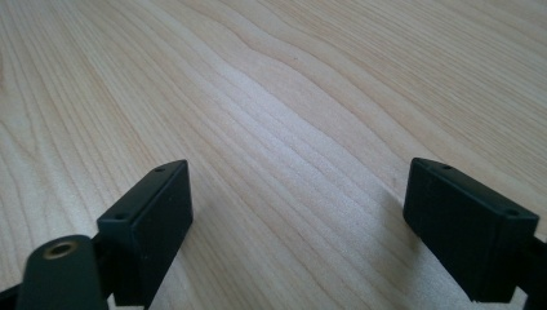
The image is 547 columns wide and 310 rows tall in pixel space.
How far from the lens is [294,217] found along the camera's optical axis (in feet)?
0.336

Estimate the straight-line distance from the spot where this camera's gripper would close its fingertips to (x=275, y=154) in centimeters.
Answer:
1.1

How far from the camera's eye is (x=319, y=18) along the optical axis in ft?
0.518

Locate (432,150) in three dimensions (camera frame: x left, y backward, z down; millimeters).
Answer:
(-66, -116, -2)

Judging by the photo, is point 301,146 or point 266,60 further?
point 266,60

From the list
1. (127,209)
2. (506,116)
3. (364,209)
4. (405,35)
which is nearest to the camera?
(127,209)

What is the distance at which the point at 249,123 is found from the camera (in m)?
0.123

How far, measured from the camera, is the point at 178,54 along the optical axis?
0.143 meters

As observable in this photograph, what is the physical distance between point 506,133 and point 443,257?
8.0 centimetres

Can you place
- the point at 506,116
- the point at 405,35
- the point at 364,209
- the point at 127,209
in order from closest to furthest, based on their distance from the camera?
the point at 127,209 → the point at 364,209 → the point at 506,116 → the point at 405,35

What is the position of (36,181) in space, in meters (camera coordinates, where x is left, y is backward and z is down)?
(0.093, -0.109, 0.011)

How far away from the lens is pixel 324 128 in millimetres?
121

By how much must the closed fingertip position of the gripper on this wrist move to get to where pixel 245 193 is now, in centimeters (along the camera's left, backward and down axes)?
(1.9, 0.5, 0.8)

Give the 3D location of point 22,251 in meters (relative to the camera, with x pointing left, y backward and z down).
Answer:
(0.087, -0.097, 0.033)

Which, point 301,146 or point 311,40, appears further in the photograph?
point 311,40

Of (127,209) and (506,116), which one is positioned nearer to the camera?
(127,209)

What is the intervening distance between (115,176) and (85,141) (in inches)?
0.93

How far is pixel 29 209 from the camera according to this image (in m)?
0.104

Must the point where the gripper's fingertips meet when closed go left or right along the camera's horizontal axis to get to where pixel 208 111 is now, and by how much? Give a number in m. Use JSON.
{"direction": "left", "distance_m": 0.038}

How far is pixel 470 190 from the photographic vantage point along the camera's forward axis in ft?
0.217

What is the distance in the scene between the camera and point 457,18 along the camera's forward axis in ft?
0.519

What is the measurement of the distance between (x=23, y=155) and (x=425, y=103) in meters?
0.175

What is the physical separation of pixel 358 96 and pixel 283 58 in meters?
0.042

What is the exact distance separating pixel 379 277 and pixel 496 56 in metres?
0.131

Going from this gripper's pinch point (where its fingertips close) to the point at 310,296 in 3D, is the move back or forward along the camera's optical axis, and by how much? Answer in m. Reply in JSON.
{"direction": "back", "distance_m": 0.022}

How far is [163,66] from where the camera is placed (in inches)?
5.49

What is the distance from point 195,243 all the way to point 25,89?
115mm
